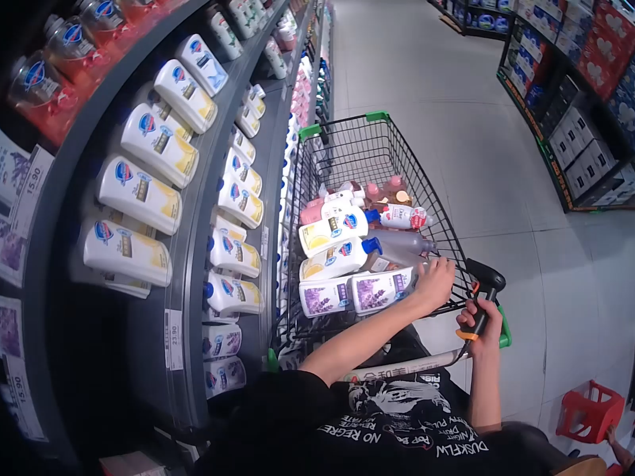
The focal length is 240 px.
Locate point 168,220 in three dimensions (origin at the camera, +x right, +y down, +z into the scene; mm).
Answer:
(-271, -32, 380)

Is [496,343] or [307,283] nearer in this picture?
[496,343]

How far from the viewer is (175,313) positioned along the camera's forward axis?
1.157ft

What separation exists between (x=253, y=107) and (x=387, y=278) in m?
0.81

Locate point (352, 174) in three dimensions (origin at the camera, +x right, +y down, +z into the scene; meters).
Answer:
(0.156, -0.287, 1.075)

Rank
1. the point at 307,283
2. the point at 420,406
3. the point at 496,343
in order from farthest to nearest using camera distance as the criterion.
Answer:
the point at 307,283 → the point at 496,343 → the point at 420,406

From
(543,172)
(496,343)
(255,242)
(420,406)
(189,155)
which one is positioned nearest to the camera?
(420,406)

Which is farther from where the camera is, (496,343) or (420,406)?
(496,343)

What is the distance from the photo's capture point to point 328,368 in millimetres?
327

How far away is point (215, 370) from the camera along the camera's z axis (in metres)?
0.52

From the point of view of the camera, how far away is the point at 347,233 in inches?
26.70

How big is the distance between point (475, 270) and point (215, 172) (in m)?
0.58

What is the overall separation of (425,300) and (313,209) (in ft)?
1.59

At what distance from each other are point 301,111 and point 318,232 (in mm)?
846

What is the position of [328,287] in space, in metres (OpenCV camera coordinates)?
(0.028, 0.126, 0.619)

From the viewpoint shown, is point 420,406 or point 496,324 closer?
point 420,406

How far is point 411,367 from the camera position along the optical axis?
0.39 meters

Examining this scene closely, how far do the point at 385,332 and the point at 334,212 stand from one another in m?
0.42

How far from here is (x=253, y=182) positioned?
762 mm

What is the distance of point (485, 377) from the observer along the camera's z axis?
0.31 metres

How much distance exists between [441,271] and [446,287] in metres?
0.04

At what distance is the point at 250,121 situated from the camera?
2.772 ft

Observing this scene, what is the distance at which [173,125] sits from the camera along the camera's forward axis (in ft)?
1.48
